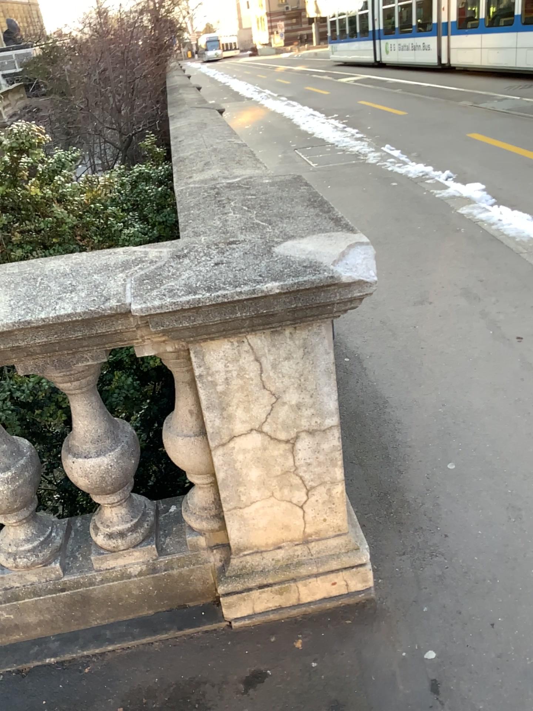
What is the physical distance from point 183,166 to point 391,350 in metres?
1.41

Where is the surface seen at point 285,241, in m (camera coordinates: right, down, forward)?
(0.05, -0.24, 1.32)

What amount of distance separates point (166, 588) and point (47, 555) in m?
0.36

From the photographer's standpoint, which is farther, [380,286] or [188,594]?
[380,286]

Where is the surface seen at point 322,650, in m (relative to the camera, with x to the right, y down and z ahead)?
(0.16, 0.83, 1.62)

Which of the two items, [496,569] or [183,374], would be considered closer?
[183,374]

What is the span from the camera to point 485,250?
4.13 metres

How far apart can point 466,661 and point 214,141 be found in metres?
2.40

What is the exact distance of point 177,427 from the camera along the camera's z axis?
5.19ft

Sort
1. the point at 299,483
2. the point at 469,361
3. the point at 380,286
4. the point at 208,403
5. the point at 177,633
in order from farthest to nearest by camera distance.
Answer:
the point at 380,286 > the point at 469,361 > the point at 177,633 > the point at 299,483 > the point at 208,403

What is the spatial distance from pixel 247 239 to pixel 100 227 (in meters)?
1.80

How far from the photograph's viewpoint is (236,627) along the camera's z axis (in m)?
1.71

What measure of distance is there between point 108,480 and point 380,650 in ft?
2.85

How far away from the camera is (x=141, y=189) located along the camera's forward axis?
10.1ft

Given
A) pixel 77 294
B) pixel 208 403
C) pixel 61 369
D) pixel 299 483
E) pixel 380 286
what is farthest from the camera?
pixel 380 286

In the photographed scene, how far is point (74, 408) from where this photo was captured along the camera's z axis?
148cm

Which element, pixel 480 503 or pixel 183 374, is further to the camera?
pixel 480 503

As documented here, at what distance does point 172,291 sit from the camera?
119 cm

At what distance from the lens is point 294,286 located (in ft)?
3.90

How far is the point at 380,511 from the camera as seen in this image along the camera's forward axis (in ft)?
6.70

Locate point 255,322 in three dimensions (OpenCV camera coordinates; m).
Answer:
(-0.02, -0.06, 1.29)

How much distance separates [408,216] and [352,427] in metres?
2.98

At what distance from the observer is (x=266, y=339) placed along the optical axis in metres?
1.37
